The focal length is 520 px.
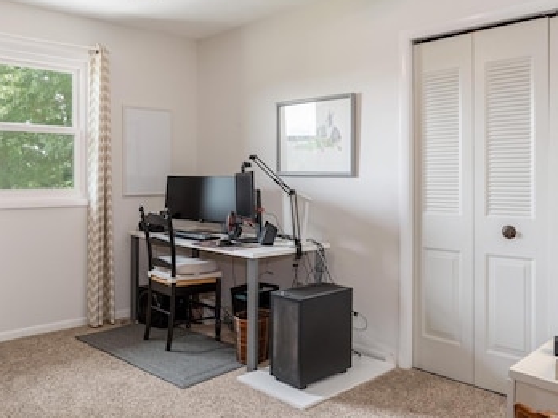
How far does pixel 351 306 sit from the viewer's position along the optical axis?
11.3 ft

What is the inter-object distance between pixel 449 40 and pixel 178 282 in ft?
7.61

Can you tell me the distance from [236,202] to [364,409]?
1641mm

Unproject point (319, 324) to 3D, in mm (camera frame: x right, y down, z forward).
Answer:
(216, 650, 3115)

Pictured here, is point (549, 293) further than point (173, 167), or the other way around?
point (173, 167)

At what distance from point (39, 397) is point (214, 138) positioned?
260cm

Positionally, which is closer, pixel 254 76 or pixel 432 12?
pixel 432 12

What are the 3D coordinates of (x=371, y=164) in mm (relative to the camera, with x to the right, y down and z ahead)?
(593, -306, 3586)

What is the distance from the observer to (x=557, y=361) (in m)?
1.84

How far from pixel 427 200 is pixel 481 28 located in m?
1.05

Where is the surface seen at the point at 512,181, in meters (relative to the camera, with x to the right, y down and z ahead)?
(1.24, -0.16, 3.06)

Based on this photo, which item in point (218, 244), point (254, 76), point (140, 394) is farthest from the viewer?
point (254, 76)

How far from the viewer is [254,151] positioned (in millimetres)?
4304

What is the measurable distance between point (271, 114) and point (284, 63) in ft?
1.34

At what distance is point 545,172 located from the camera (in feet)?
9.63

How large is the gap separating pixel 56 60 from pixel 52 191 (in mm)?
1029

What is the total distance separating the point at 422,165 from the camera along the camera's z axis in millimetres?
3389

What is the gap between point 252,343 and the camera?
3251 millimetres

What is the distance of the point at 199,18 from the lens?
4011mm

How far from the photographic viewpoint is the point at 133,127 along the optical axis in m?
4.28

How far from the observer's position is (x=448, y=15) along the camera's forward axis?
3.16 meters

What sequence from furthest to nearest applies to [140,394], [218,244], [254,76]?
[254,76]
[218,244]
[140,394]

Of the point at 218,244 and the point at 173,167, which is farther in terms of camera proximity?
the point at 173,167
